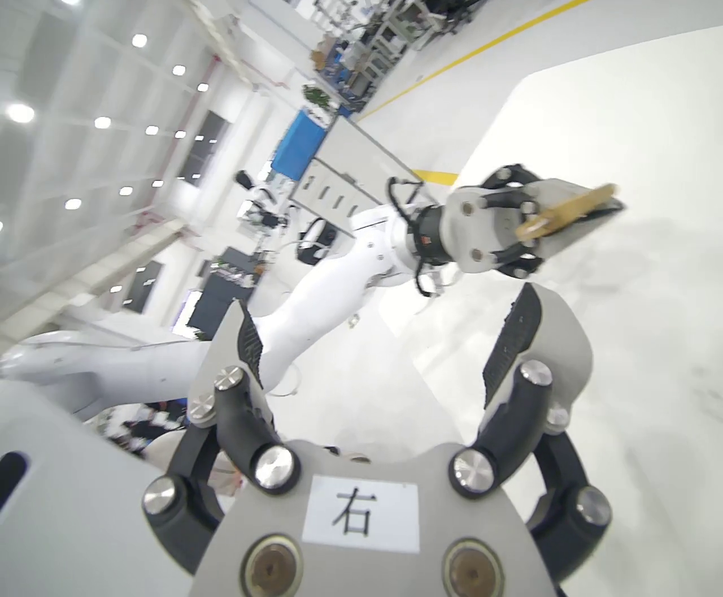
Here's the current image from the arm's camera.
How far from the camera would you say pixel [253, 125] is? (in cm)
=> 551.6 cm
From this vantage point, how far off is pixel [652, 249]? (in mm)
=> 249 mm
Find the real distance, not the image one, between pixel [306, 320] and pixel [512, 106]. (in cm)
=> 57.0 cm
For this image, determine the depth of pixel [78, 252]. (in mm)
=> 4192 mm
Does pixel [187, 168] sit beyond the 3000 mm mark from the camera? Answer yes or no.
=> yes
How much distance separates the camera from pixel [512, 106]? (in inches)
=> 20.5 in
